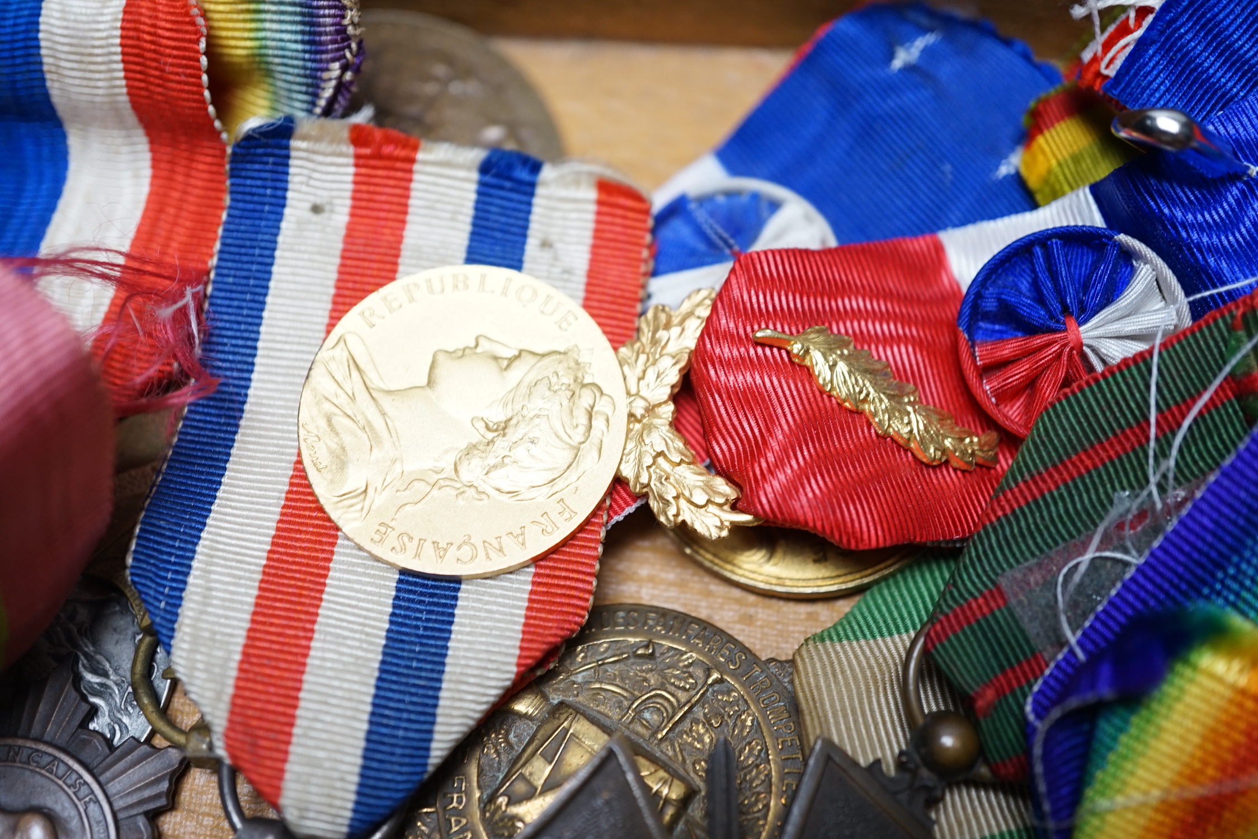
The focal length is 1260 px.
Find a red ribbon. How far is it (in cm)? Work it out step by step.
Pixel: (811, 424)
Edges: (786, 251), (895, 542)
Size in the image = sqrt((895 - 786)^2 + (542 - 251)^2) = 311 px
Real size ≈ 2.7 cm
Distance from the camera = focal length * real size / size in the image = 1260 * 2.7 / 311 = 10.9 cm
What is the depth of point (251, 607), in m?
0.105
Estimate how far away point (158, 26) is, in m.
0.112
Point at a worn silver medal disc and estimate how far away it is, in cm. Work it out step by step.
Pixel: (450, 87)
Edges: (364, 42), (562, 145)
Size in the image = sqrt((562 - 364)^2 + (145 - 42)^2) = 223 px
Real size ≈ 2.6 cm
Distance from the camera = focal length * real size / size in the image = 1260 * 2.6 / 223 = 14.7 cm
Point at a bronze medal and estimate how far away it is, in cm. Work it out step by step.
Pixel: (790, 560)
Edges: (667, 532), (911, 560)
Size in the image = sqrt((911 - 667)^2 + (560 - 532)^2) = 246 px
Real size ≈ 2.3 cm
Distance from the camera = focal length * real size / size in the image = 1260 * 2.3 / 246 = 11.8 cm
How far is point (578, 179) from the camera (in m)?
0.119
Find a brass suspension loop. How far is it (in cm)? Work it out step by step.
Pixel: (149, 695)
Edges: (122, 586), (199, 768)
Size in the image = sqrt((199 - 122)^2 + (768 - 586)^2) = 198 px
Real size ≈ 1.7 cm
Distance from the camera = focal length * real size / size in the image = 1260 * 1.7 / 198 = 10.8 cm
